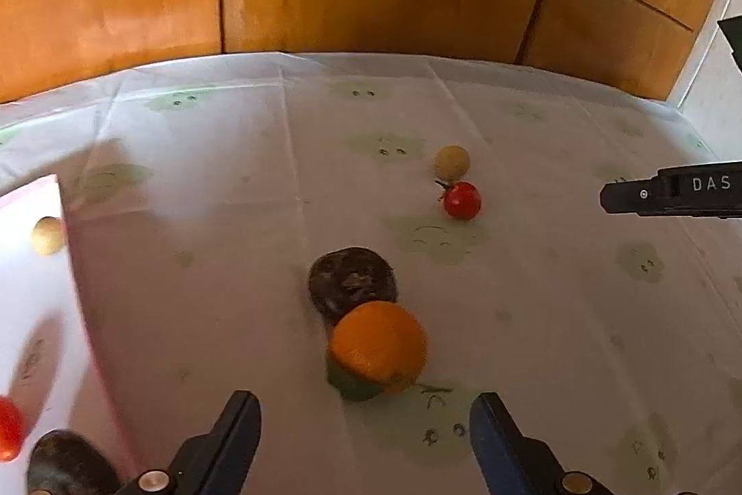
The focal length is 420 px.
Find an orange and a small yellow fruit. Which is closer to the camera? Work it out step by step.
Orange: at (380, 342), depth ≈ 16.7 cm
Small yellow fruit: at (47, 238), depth ≈ 18.9 cm
Comparison: 16.7 < 18.9
Closer: orange
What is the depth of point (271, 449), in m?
0.165
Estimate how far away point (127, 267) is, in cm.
20.8
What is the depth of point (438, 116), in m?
0.354
